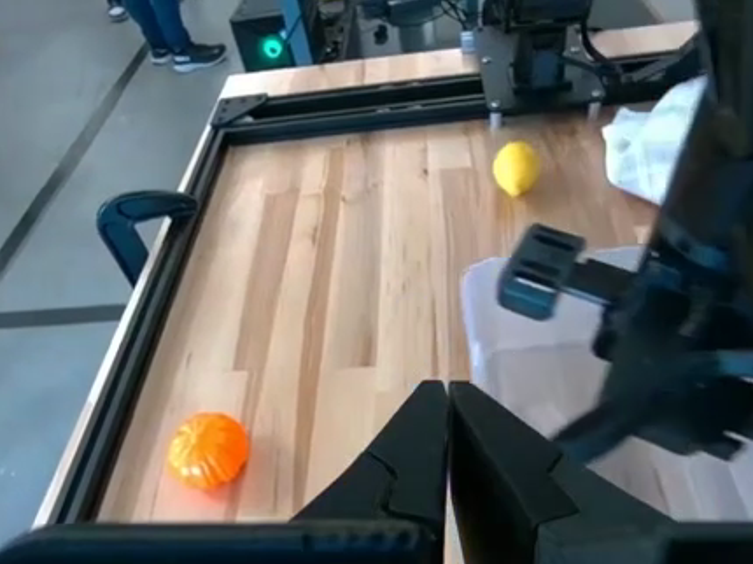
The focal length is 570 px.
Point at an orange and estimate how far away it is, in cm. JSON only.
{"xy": [207, 456], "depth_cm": 36.2}
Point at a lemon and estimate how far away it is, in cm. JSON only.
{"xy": [517, 163], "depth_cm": 52.4}
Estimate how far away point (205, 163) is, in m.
0.625
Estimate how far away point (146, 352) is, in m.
0.459
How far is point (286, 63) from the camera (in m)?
2.047
